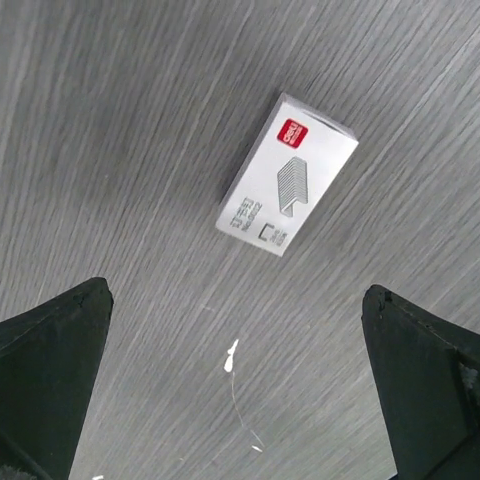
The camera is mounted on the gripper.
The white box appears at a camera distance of 0.154 m.
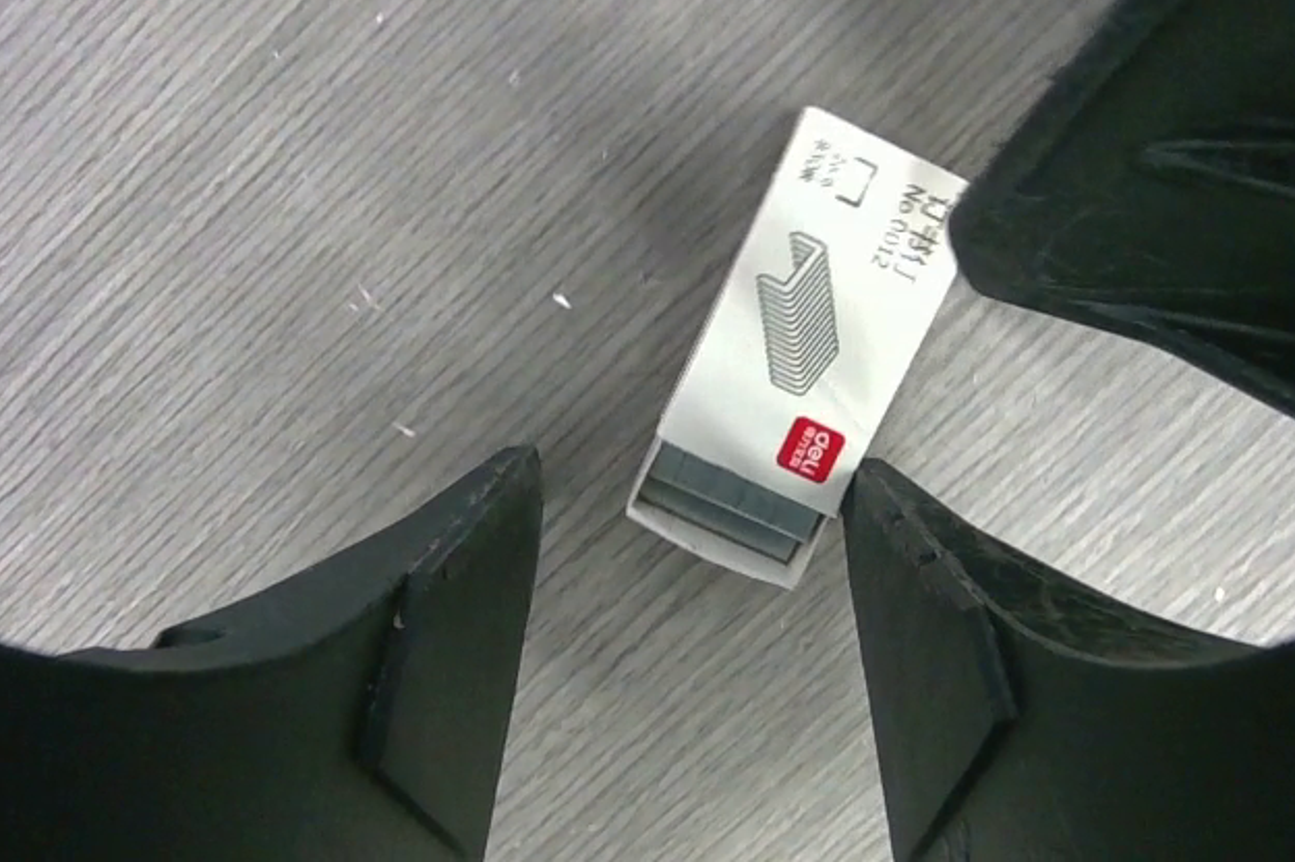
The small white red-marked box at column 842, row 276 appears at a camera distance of 0.133 m.
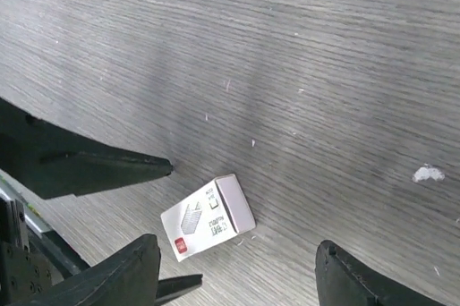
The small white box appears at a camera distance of 0.201 m.
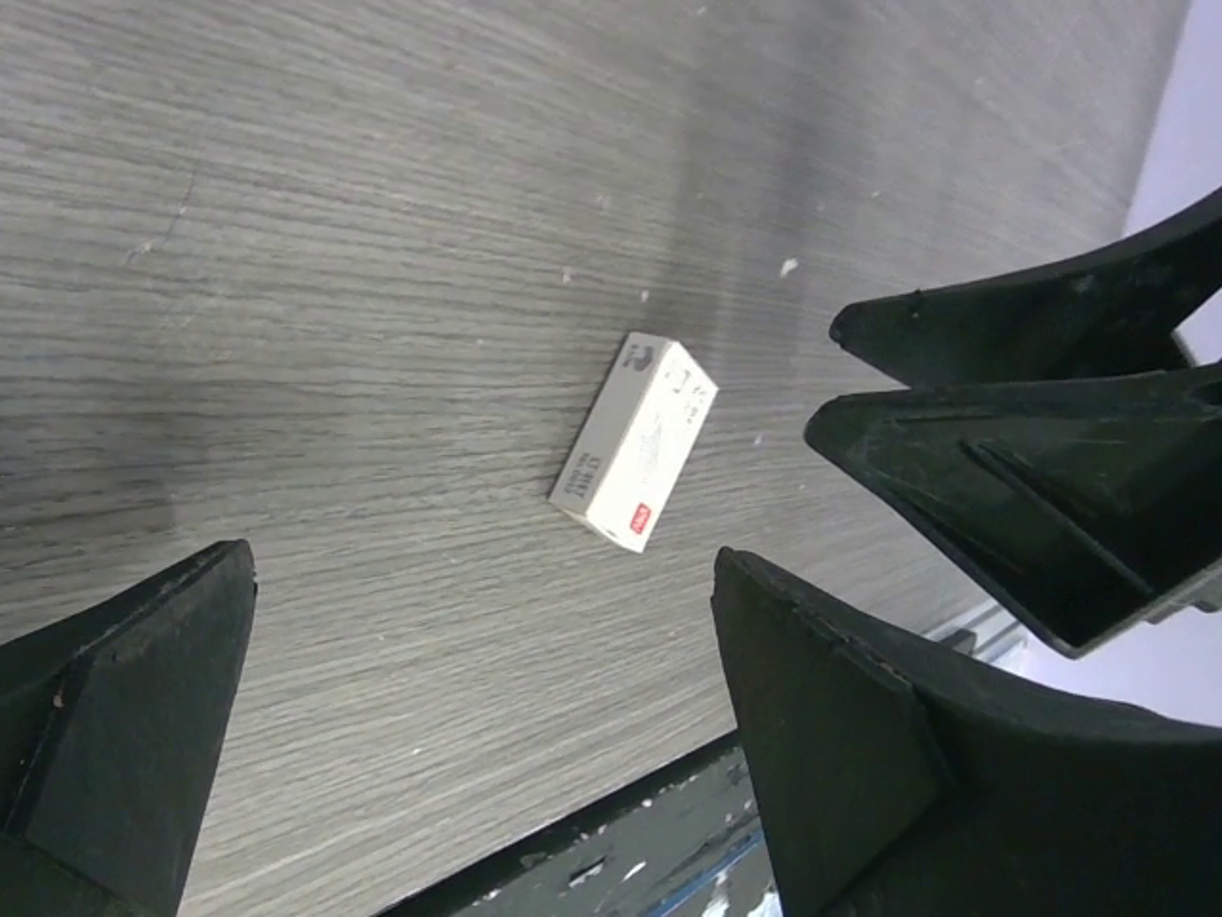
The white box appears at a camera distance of 0.225 m.
